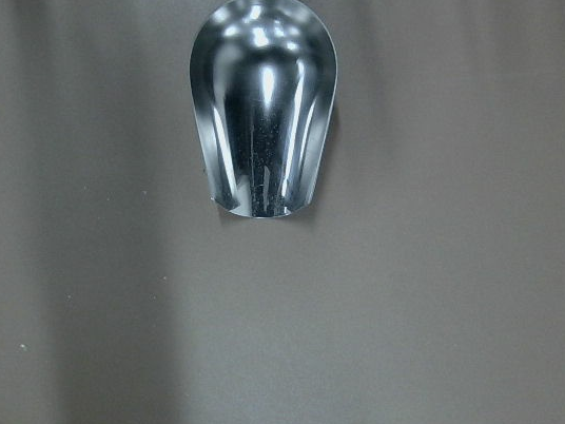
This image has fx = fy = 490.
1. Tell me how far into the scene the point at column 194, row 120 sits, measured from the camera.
The distance between the lens and the point at column 194, row 120 is 35.1cm.
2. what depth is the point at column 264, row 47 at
The estimated depth of the point at column 264, row 47 from the camera is 30.9cm.
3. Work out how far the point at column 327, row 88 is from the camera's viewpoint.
The camera is separated from the point at column 327, row 88 by 31.9cm.
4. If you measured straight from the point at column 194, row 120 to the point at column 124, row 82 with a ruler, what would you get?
The point at column 194, row 120 and the point at column 124, row 82 are 5.7cm apart.
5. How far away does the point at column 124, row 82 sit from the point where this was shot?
The point at column 124, row 82 appears at a camera distance of 34.9cm.
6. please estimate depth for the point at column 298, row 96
Along the camera's viewing axis, the point at column 298, row 96 is 31.9cm out.
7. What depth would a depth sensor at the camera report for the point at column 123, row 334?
The depth of the point at column 123, row 334 is 35.3cm.
